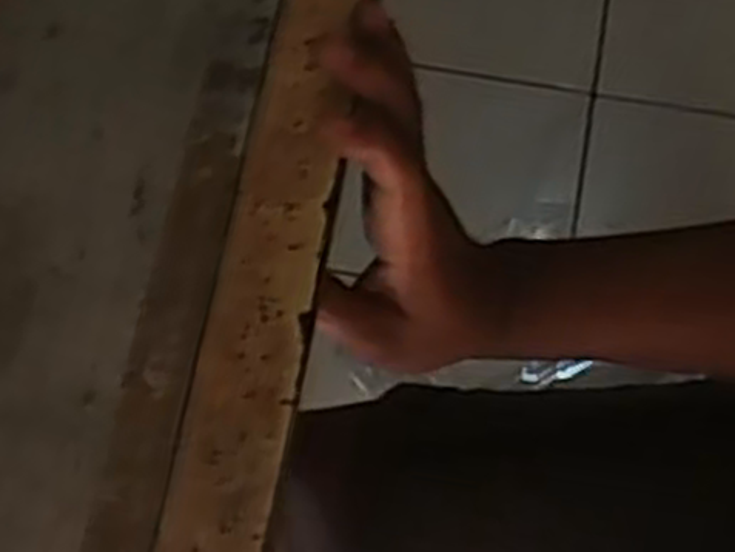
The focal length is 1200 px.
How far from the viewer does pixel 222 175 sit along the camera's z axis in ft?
1.415

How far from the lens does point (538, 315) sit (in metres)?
0.558

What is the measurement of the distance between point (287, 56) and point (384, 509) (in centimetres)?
30.6

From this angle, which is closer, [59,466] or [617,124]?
[59,466]

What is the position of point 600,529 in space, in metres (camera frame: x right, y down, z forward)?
(0.120, 0.133, 0.645)

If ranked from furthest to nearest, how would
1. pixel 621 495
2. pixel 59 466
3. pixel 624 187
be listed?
1. pixel 624 187
2. pixel 621 495
3. pixel 59 466

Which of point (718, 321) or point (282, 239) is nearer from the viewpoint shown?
point (282, 239)

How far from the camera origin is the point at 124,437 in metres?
0.384

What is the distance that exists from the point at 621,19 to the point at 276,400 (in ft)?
4.558

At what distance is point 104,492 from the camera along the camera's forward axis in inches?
14.80

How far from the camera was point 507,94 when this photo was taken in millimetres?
1568

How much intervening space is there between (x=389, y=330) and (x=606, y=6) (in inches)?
49.86

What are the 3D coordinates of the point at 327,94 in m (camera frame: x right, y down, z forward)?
(-0.016, -0.067, 0.453)

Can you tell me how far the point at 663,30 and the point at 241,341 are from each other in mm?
1410

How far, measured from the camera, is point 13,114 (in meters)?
0.434

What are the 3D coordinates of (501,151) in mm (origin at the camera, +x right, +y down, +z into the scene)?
(163, -153, 1540)

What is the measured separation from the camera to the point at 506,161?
153.7 cm

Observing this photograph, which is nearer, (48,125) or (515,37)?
(48,125)

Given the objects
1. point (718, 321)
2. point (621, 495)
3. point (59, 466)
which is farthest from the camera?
point (621, 495)

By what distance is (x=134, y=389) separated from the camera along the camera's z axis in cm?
39.2

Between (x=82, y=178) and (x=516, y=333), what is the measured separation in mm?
226

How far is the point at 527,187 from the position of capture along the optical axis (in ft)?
5.035

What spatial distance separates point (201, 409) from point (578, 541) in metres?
0.316
